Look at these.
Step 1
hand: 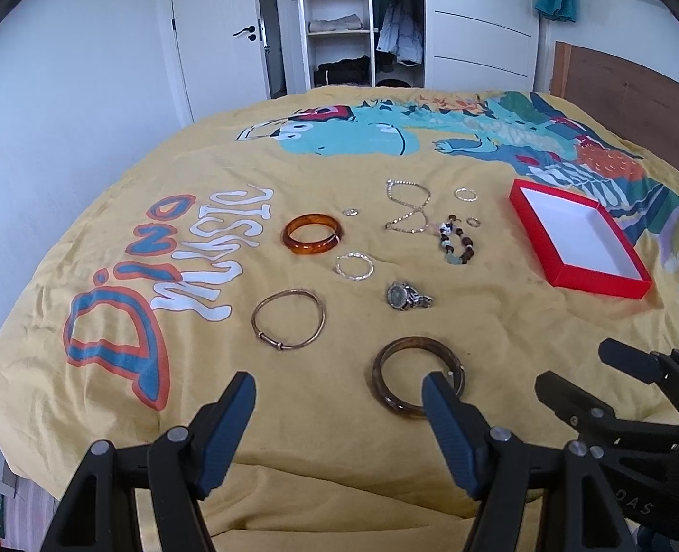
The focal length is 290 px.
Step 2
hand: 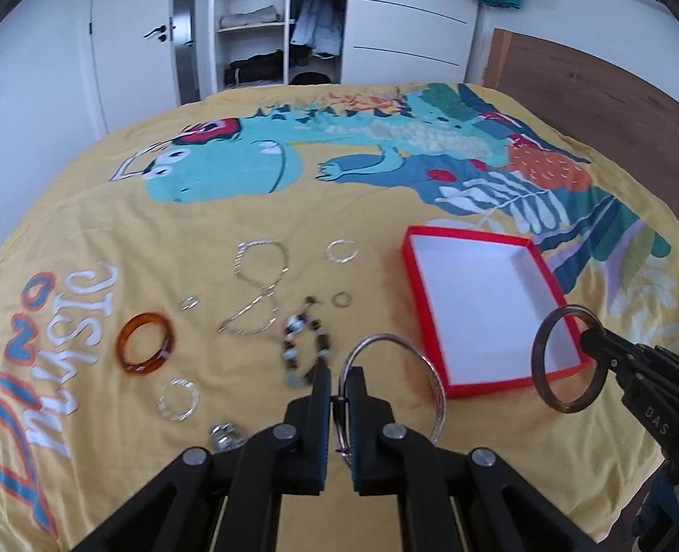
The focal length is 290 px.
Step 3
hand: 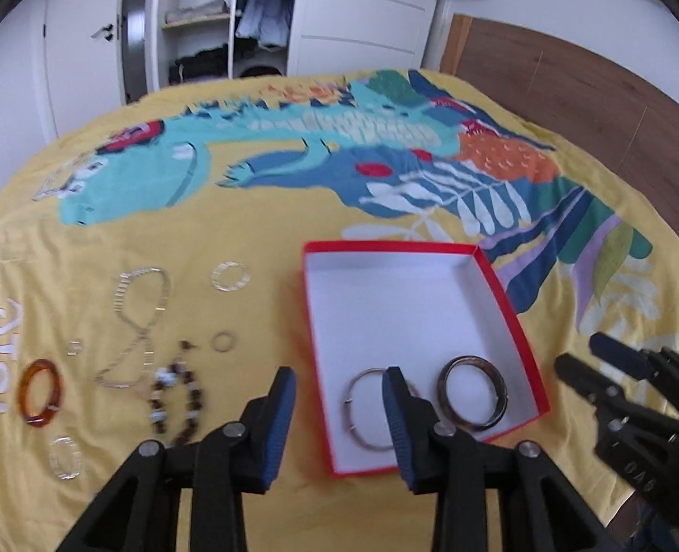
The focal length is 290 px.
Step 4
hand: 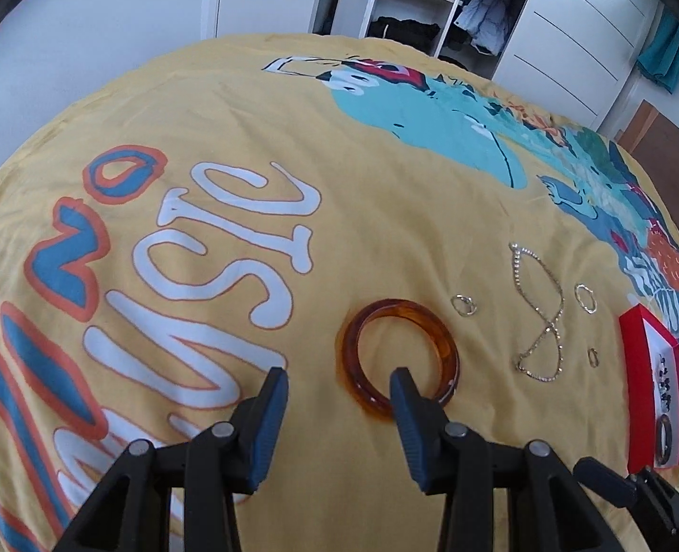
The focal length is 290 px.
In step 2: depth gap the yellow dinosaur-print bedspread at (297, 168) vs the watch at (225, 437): 30 cm.
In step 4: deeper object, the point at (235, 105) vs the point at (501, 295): The point at (235, 105).
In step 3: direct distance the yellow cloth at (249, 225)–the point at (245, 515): 30 cm.
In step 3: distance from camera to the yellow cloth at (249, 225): 34 cm.
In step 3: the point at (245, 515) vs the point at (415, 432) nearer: The point at (415, 432).
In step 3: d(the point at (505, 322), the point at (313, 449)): 22 cm.
